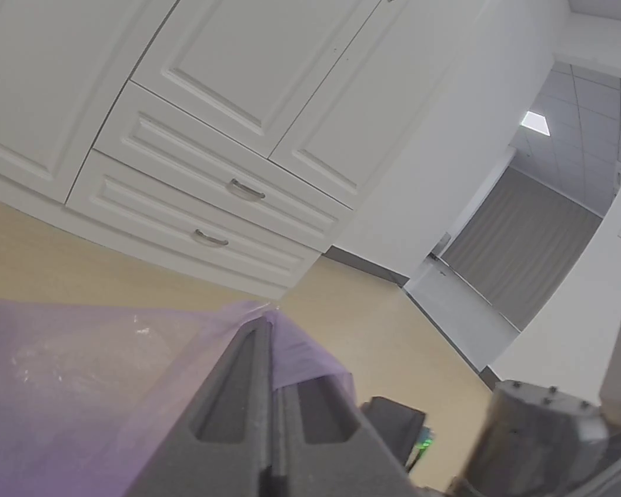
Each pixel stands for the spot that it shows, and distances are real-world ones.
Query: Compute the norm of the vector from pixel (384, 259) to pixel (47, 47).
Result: about 7.4 feet
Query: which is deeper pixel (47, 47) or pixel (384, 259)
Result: pixel (384, 259)
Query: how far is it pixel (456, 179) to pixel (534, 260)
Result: about 17.0 feet
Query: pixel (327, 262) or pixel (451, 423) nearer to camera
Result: pixel (451, 423)
